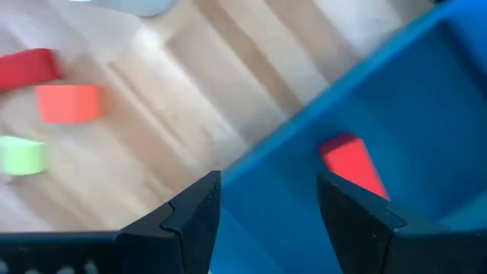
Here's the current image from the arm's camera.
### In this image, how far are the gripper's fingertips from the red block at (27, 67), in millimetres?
231

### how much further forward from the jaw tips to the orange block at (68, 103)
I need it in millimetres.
95

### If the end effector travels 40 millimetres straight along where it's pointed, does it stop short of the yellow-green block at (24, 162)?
yes

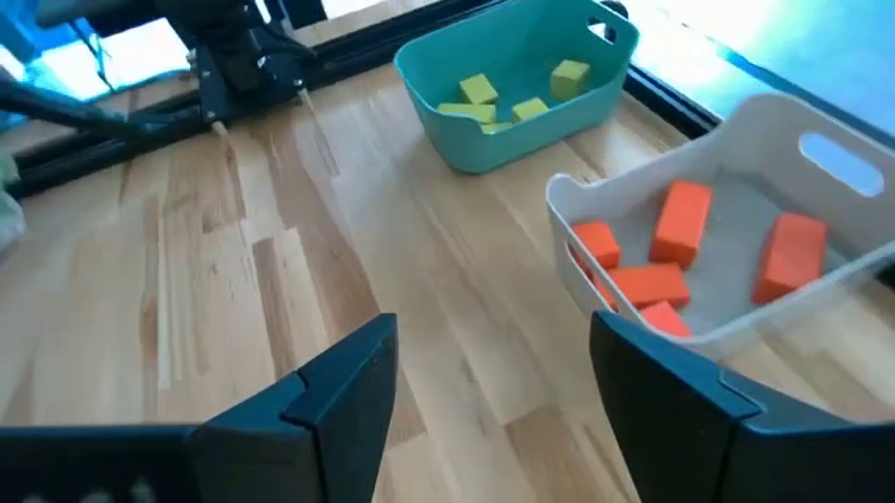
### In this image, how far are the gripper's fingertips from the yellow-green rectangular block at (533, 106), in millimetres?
360

